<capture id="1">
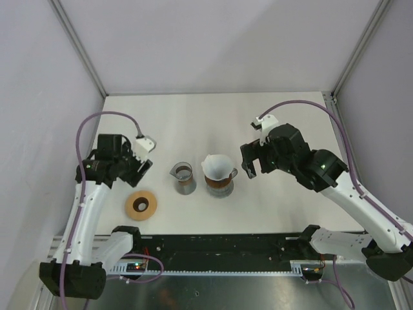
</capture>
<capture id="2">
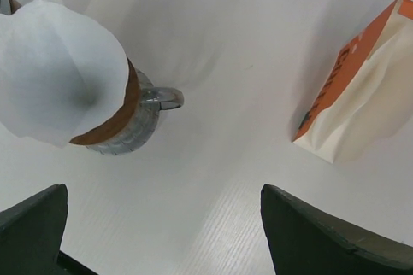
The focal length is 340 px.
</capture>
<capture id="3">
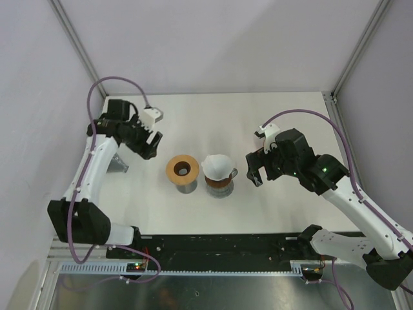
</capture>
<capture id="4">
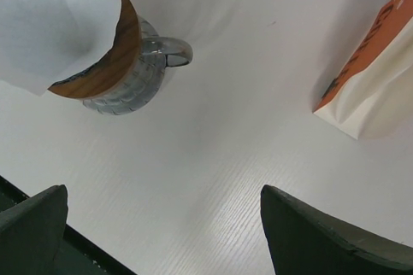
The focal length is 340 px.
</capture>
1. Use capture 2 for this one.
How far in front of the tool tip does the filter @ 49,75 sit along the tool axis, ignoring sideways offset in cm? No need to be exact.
approx. 15cm
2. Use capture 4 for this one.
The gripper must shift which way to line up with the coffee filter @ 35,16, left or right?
left
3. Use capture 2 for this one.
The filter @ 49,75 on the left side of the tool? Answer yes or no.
yes
